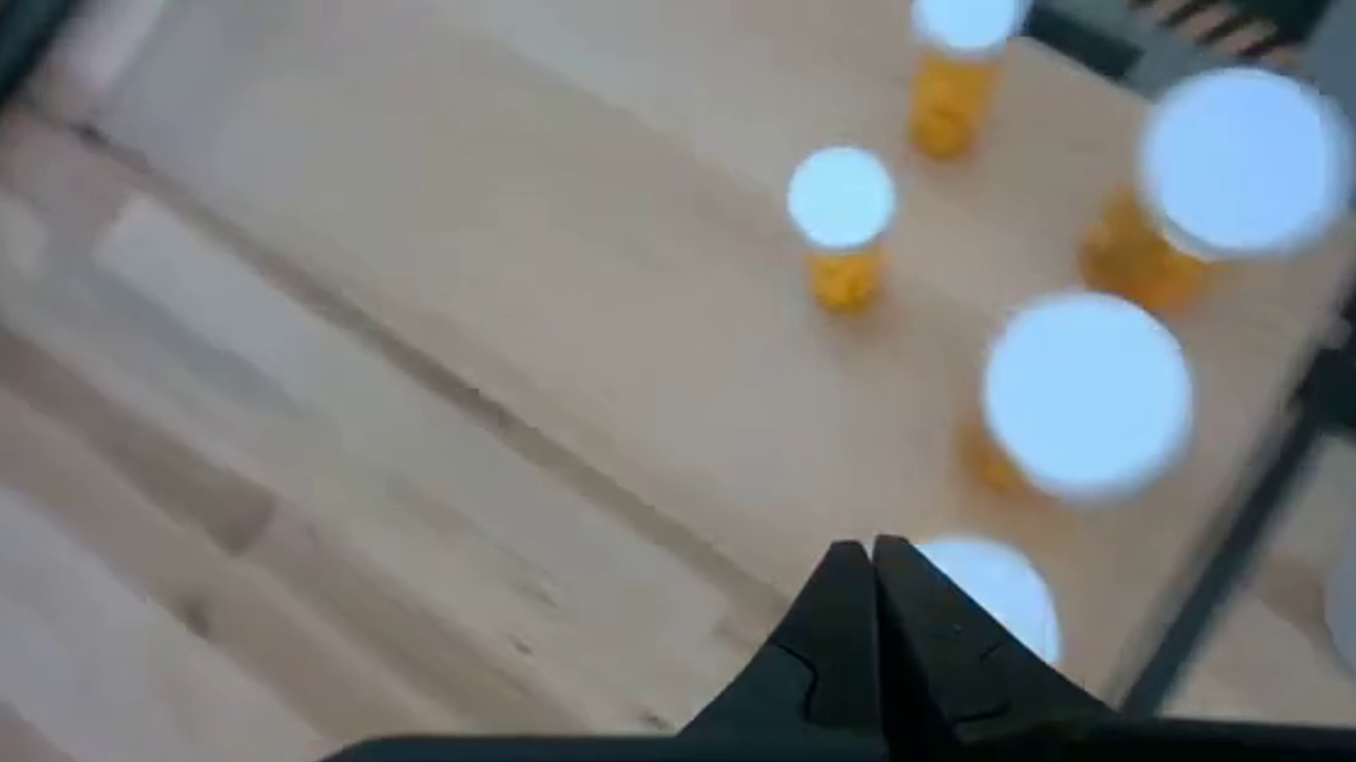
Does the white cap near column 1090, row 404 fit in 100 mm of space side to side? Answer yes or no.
yes
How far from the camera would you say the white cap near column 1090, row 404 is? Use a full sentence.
The distance between the lens and the white cap near column 1090, row 404 is 176 mm.
